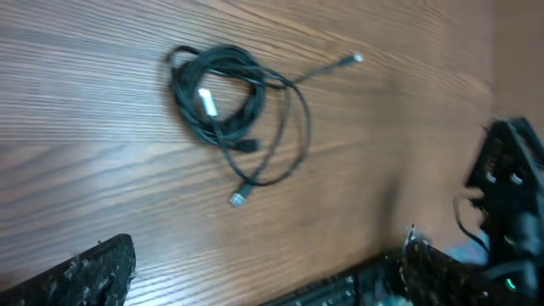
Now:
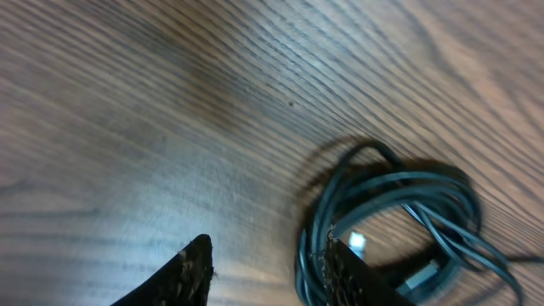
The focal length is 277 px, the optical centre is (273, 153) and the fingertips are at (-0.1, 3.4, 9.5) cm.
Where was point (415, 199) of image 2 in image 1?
[215, 63]
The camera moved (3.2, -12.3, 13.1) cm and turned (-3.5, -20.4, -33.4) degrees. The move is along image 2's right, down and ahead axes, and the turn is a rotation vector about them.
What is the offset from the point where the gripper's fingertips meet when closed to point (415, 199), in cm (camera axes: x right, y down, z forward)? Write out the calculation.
In image 1: (215, 63)
Lens distortion: small
Without the rotation = (215, 63) rotated by (3.5, 20.4, 33.4) degrees = (376, 53)
Disparity in y = 53 - 199 = -146 px
Pixels from centre = 53 - 153 = -100 px
Depth = (focal length * move down - pixels from centre * move ahead) / disparity = (277 * (-12.3) - (-100) * 13.1) / (-146) = (-3407.1 - (-1310)) / (-146) = -2097.1 / (-146) = 14.4 cm
Right of the camera = (x - centre x) * depth / focal length = (415 - 273) * 14.4 / 277 = 7.4 cm
Down from the camera = (y - centre y) * depth / focal length = (199 - 153) * 14.4 / 277 = 2.4 cm
From the fingertips = (right, down, depth) - fingertips = (7.4, 2.4, 14.4) - (-0.1, 3.4, 9.5) = (7.5, -1.0, 4.9) cm
Would the fingertips close on that exact spot? no
